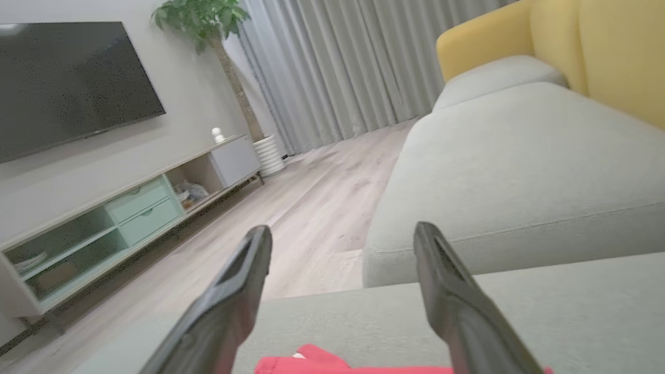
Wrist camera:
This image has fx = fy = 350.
<question>what is distance of the TV cabinet near (116, 221) to the camera
I need it in meters.</question>
<answer>2.02</answer>
<question>Work out how far the spot at (257, 57) is from the camera's viewpoint. I need it in meters.</question>
<answer>3.95</answer>
<question>Say the depth of the television near (44, 86). I need it in meters.</question>
<answer>2.06</answer>
<question>how far away is the spot at (478, 222) from the camera in this shot
I need it in meters.</question>
<answer>0.53</answer>
<question>Tell me the distance from the viewpoint to the spot at (180, 187). I need it in meters.</question>
<answer>2.71</answer>
<question>I'm trying to figure out if the spot at (329, 326) or the spot at (513, 17) is closer to the camera. Which?</question>
<answer>spot at (329, 326)</answer>
